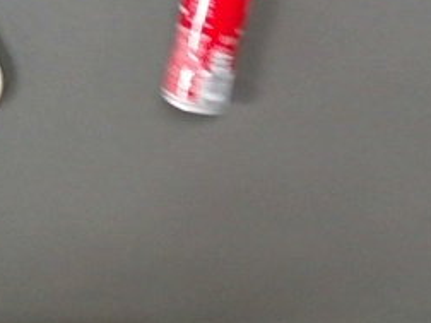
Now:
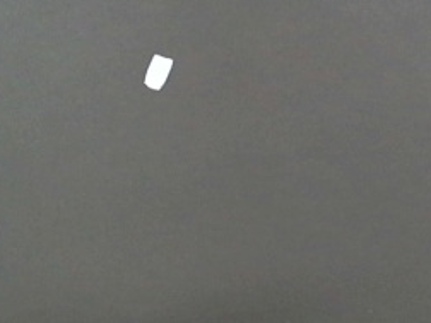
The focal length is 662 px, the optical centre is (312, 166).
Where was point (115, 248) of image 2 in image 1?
[182, 210]
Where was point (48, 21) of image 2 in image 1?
out of view
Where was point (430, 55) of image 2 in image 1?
out of view
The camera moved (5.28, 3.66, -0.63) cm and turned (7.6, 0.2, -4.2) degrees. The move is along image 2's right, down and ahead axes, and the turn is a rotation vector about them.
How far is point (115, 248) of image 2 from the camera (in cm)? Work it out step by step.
In image 1: (182, 210)
Lens distortion: small
Without the rotation = (182, 210) rotated by (-7.6, -0.2, 4.2) degrees = (171, 290)
Disparity in x = 171 - 115 = 56 px
Pixels from centre = 171 - 312 = -141 px
Depth = (focal length × move right - pixels from centre × move ahead) / disparity = (662 × 5.28 - (-141) × (-0.63)) / 56 = (3495.36 - 88.83) / 56 = 3406.53 / 56 = 60.8 cm
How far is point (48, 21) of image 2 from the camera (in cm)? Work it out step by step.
In image 1: out of view, so can't triangulate
Depth by eye ≈ 57.8 cm
